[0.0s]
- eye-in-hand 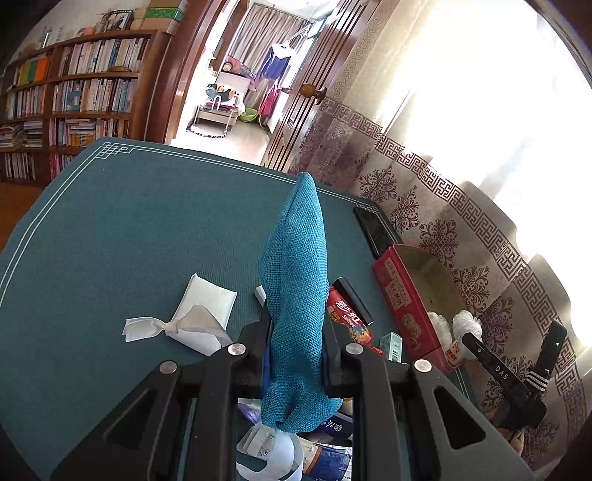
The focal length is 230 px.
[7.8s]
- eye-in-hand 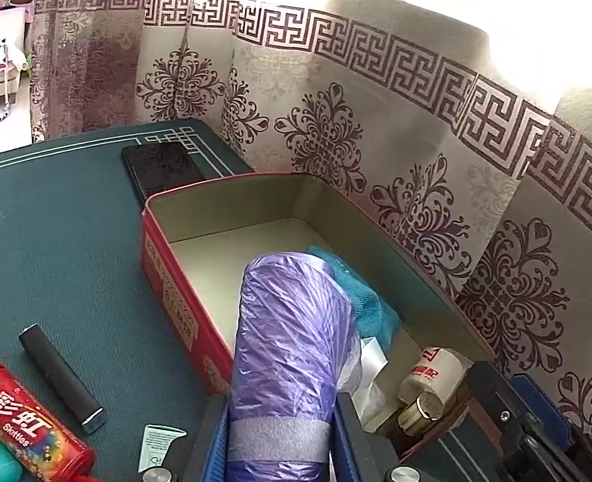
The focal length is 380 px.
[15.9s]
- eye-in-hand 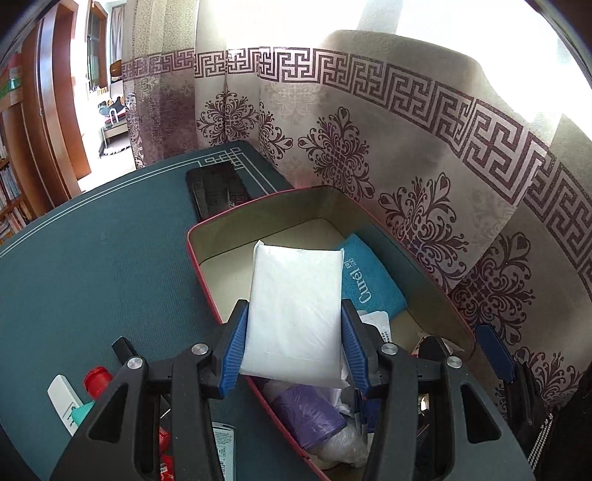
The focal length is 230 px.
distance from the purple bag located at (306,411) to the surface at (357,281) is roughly 12.1 centimetres
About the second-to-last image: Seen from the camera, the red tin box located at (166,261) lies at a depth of 23.5 centimetres.
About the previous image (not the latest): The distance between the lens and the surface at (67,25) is 39.0 centimetres.
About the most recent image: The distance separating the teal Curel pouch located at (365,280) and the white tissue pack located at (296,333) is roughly 12.1 centimetres.
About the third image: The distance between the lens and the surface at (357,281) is 19.6 centimetres.
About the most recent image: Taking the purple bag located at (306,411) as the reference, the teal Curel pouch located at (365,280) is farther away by 9.7 centimetres.
